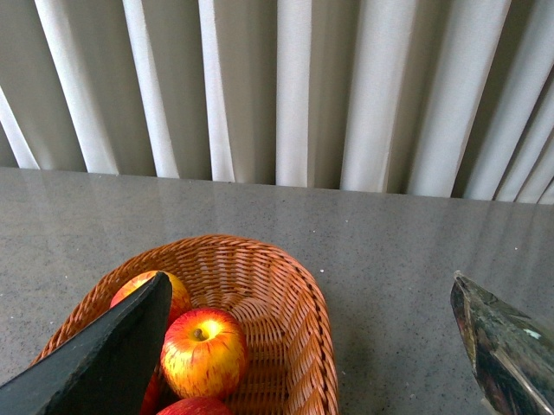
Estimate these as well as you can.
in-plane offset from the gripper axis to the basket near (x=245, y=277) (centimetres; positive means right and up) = (-4.5, -20.2)
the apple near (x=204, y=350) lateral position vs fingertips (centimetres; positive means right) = -6.4
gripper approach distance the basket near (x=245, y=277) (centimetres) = 23.9
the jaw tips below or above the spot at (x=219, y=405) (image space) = above
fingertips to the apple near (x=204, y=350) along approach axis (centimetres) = 9.8
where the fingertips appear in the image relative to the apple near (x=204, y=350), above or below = above
